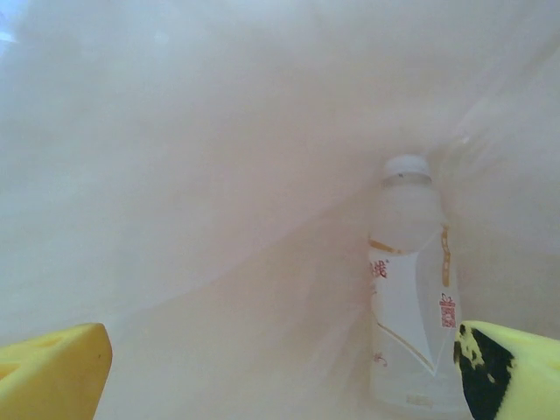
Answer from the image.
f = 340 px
If a ripple spread out evenly in all directions from the camera, which object would it pass second, the white-capped bottle at pixel (407, 297) or the translucent liner at pixel (175, 175)? The translucent liner
If the right side of the image is trimmed away right up to the gripper, is the white-capped bottle at pixel (407, 297) removed? Yes
If a portrait-mode effect kept the foreground crisp and blurred the background, which of the translucent liner at pixel (175, 175) or the white-capped bottle at pixel (407, 297) would end up sharper? The white-capped bottle
Moving a pointer leftward across the image, is the translucent liner at pixel (175, 175) reached after the white-capped bottle at pixel (407, 297)? Yes
Is the translucent liner at pixel (175, 175) neither left of the centre nor in the exact middle of the photo? No
